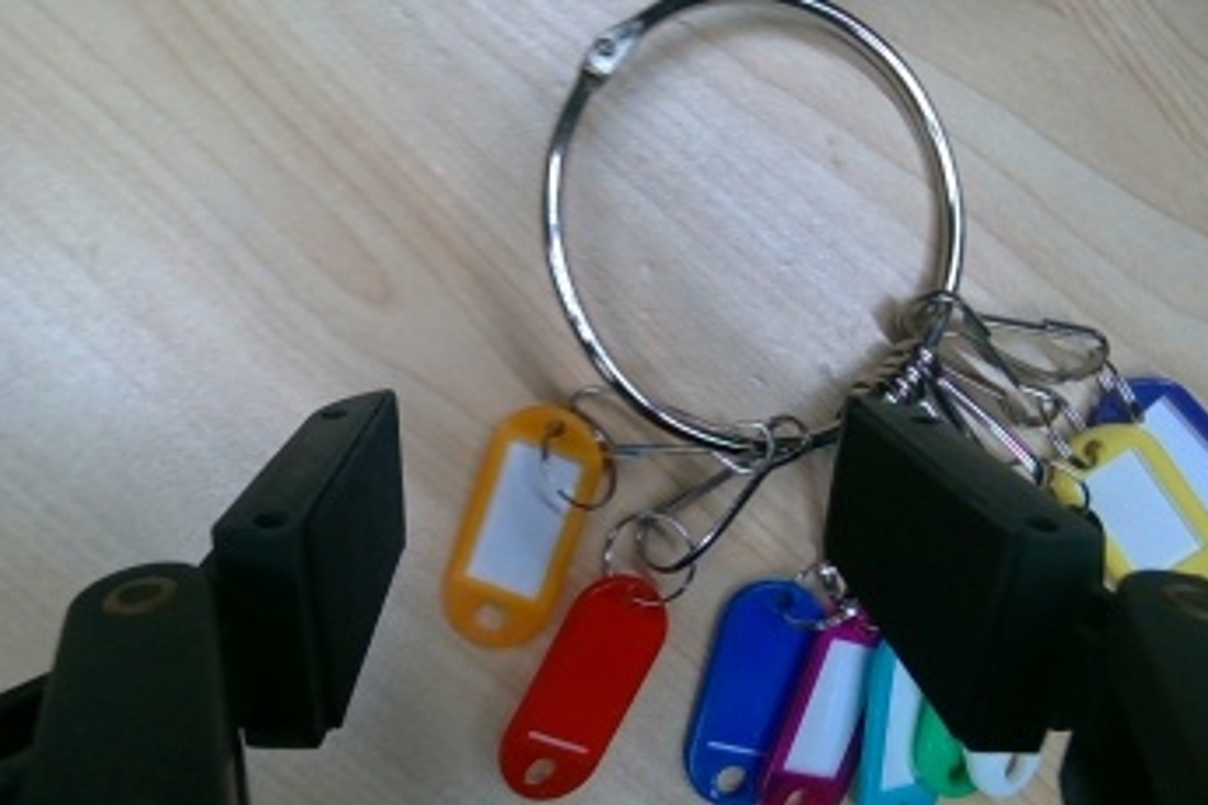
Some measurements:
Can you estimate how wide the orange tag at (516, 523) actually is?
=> approximately 0.9 inches
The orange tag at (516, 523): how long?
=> approximately 1.9 inches
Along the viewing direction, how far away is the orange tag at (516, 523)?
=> approximately 5.7 inches
